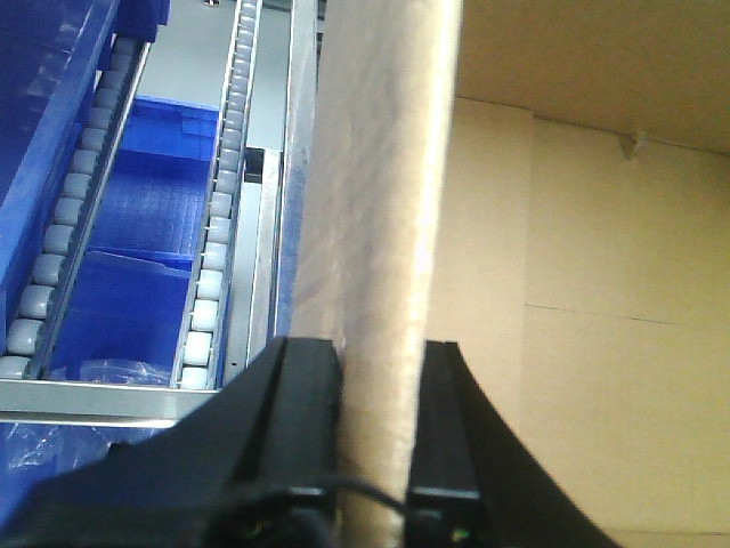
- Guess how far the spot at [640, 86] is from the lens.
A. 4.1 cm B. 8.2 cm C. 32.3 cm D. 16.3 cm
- C. 32.3 cm
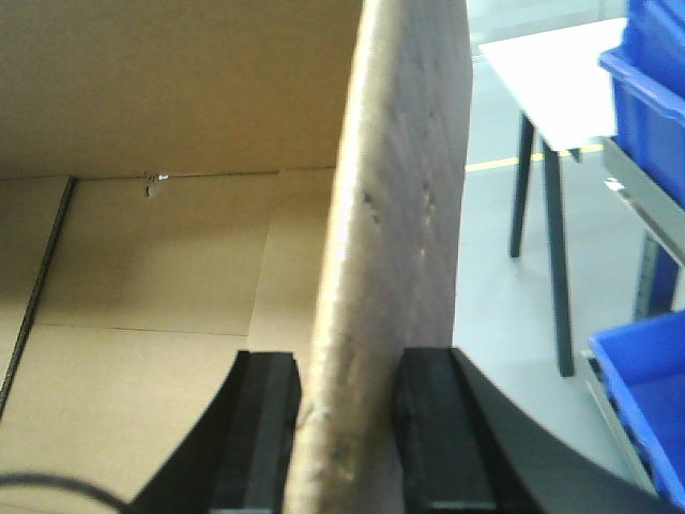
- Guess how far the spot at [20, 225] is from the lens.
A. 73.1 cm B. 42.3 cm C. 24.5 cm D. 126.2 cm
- B. 42.3 cm
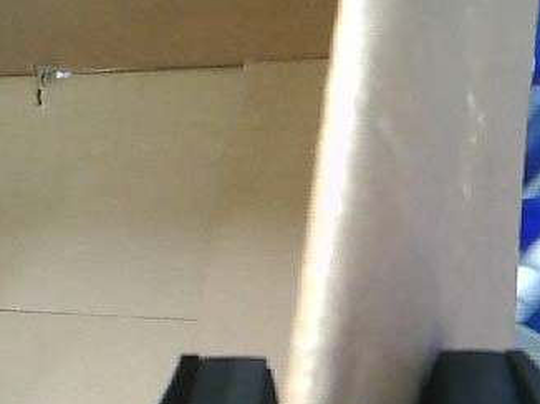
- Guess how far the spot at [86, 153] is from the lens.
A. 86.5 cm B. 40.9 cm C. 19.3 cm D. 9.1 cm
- B. 40.9 cm
